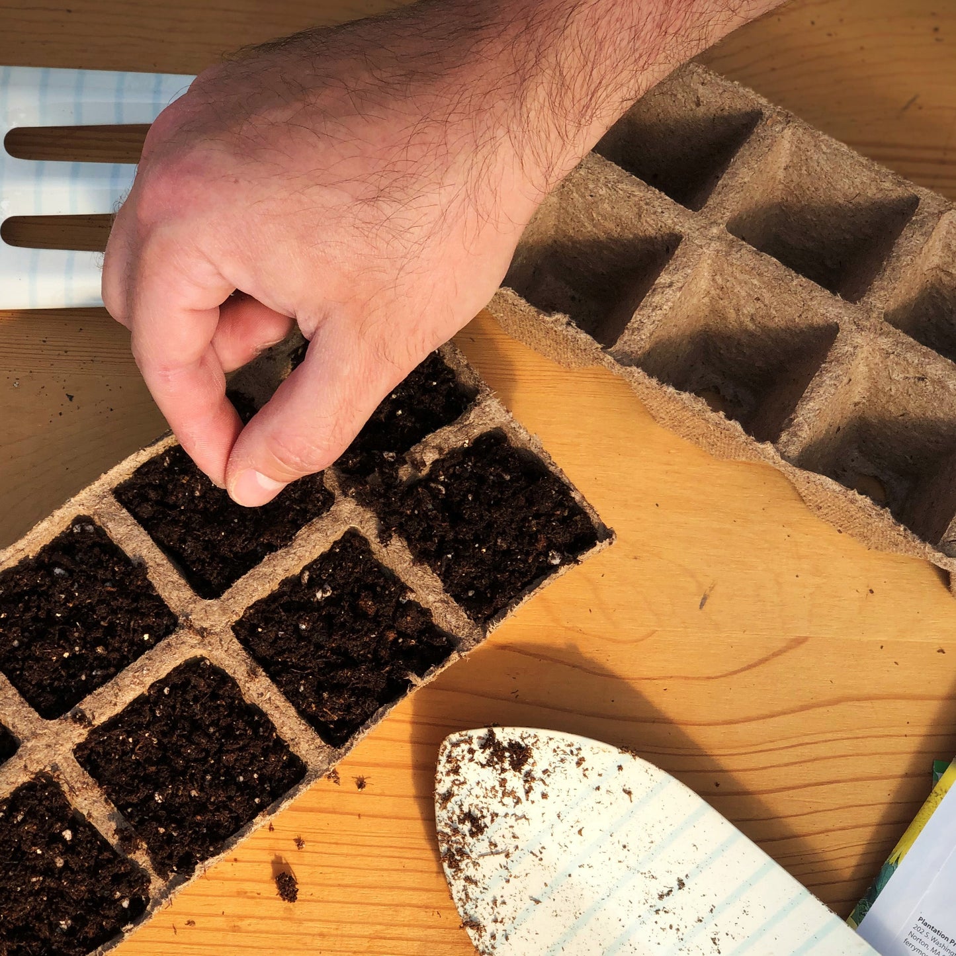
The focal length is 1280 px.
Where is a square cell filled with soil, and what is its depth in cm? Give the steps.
Pixel: (190, 765)
Opposite edges: (114, 801), (272, 726)
Size in pixels = sqrt((272 - 114)**2 + (801 - 726)**2) = 175 px
Actual size ~ 4.5 cm
Distance from the camera = focal length * actual size / size in pixels = 1280 * 4.5 / 175 = 32.9 cm
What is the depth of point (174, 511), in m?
0.336
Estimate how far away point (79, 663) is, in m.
0.330
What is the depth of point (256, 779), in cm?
33.1
